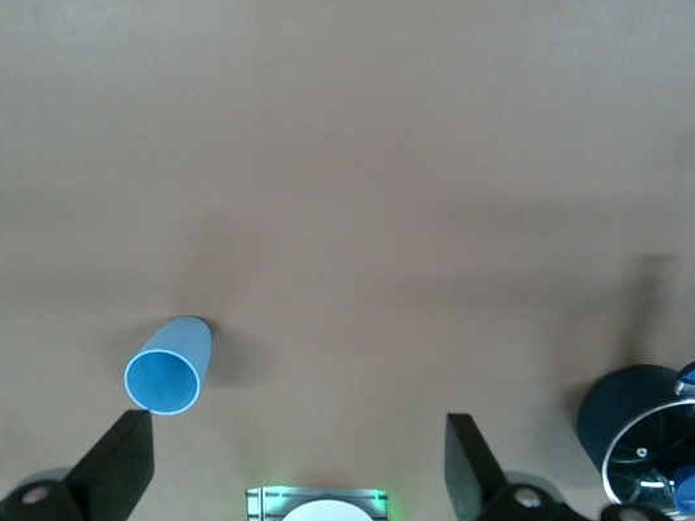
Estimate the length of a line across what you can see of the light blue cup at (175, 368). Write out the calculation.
Physical span ≈ 7.6 cm
Edge pixels: (148, 341), (199, 392)
Span in pixels = √((199 - 148)² + (392 - 341)²) = 72 px
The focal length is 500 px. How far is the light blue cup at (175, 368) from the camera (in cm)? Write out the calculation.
Depth = focal length · physical span / span in pixels = 500 · 7.6 / 72 = 52.8 cm
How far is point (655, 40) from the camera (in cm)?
50.4
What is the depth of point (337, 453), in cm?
66.7
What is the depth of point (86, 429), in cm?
65.7
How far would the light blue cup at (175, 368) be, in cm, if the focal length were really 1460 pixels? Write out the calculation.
Depth = focal length · physical span / span in pixels = 1460 · 7.6 / 72 = 154.1 cm
